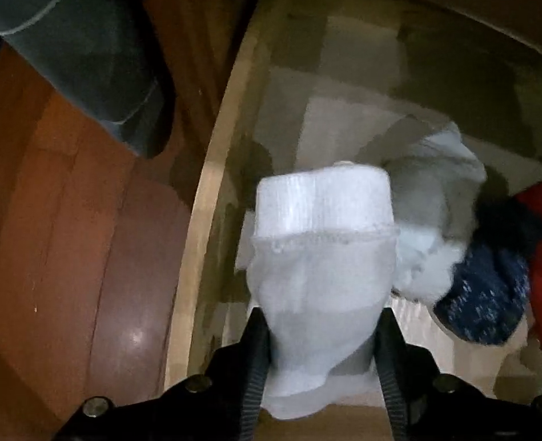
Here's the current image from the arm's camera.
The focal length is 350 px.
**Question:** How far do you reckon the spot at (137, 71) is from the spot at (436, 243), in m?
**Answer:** 0.200 meters

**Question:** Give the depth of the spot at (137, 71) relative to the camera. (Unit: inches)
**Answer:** 7.1 inches

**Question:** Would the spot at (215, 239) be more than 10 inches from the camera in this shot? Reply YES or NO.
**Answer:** NO

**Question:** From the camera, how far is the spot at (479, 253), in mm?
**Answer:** 181 millimeters

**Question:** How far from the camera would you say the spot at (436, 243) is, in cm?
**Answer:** 18.3 centimeters

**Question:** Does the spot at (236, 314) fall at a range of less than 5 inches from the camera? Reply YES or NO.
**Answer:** NO

